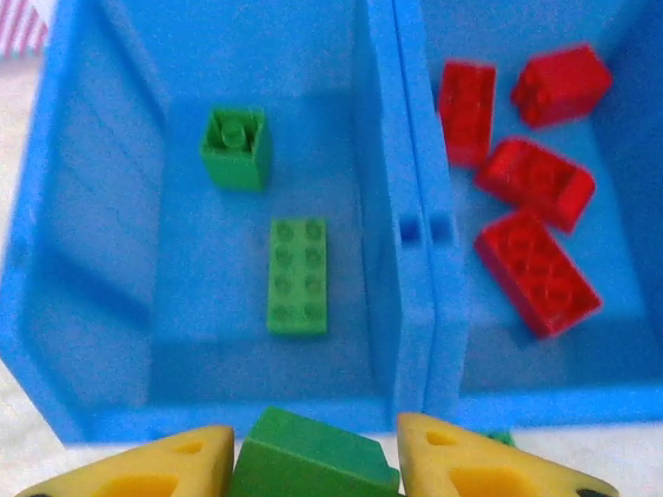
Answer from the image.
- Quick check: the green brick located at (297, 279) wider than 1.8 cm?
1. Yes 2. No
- 1.
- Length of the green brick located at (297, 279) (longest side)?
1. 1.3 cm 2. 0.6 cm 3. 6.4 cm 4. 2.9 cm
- 3.
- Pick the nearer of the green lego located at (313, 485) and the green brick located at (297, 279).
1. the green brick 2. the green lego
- 2.
